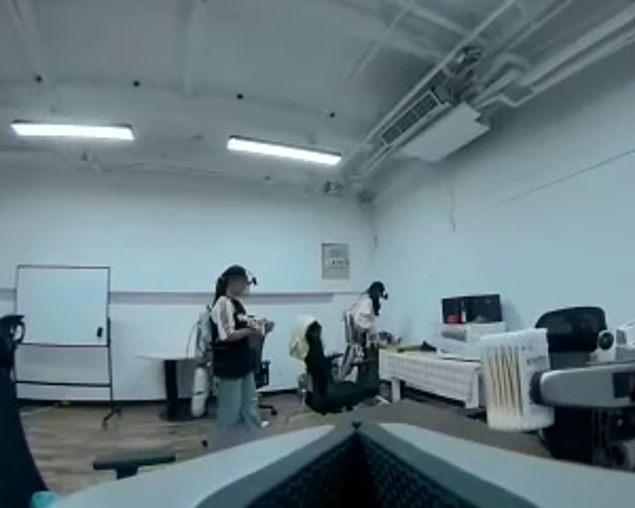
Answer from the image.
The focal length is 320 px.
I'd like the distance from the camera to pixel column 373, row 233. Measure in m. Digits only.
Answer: 5.3
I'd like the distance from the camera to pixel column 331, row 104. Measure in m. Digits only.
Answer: 3.6
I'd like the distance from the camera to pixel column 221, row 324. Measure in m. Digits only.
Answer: 2.6
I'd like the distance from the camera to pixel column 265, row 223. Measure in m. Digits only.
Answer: 4.8
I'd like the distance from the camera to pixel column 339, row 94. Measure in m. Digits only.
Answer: 3.4
